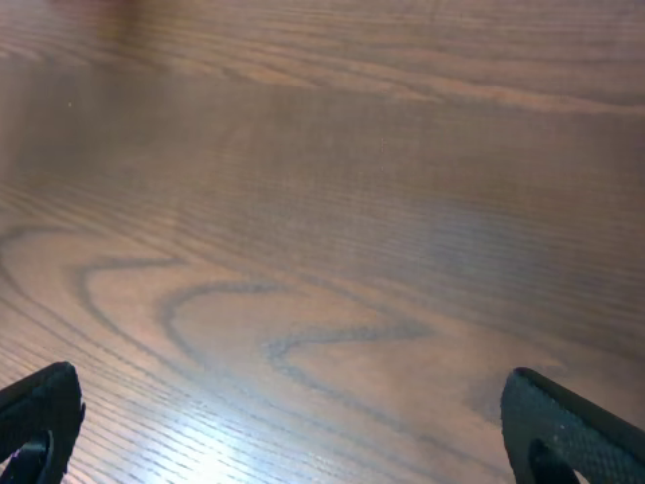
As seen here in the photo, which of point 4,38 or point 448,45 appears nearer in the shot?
point 448,45

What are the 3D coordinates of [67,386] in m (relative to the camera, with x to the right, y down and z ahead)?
(-0.053, 0.030, 0.087)

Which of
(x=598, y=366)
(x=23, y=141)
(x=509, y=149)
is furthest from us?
(x=23, y=141)

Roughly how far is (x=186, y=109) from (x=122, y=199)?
0.104m

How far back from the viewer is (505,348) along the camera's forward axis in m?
0.280

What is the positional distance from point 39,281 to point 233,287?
0.187 m

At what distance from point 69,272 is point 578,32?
45.9cm

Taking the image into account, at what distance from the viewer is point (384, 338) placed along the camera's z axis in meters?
0.296

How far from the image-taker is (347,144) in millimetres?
355

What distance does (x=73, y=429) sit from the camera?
90 millimetres

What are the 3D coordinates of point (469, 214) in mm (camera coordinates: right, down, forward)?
(103, -19, 315)

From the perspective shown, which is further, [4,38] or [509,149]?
[4,38]

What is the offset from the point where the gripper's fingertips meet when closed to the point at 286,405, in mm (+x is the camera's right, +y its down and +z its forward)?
(-16, 75, 197)

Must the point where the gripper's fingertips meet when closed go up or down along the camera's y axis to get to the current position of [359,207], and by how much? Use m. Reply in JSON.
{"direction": "up", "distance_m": 0.060}

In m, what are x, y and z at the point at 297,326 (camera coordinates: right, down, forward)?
(-0.018, 0.060, 0.310)

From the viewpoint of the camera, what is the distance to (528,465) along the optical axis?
0.288 ft

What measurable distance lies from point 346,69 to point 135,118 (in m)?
0.208

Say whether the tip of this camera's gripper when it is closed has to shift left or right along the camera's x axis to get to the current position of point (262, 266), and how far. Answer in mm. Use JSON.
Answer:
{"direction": "left", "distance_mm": 38}

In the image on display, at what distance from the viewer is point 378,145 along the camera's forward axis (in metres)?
0.349

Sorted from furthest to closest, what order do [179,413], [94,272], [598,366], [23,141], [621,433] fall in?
[23,141] > [94,272] > [179,413] > [598,366] > [621,433]

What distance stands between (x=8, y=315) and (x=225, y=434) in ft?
0.758

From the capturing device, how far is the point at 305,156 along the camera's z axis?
35.8cm

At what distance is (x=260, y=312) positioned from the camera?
1.045 feet

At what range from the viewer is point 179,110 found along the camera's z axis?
1.324 ft

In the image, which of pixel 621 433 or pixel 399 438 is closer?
pixel 621 433

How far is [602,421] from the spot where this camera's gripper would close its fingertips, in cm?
5.7

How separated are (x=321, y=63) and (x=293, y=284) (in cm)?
20.3
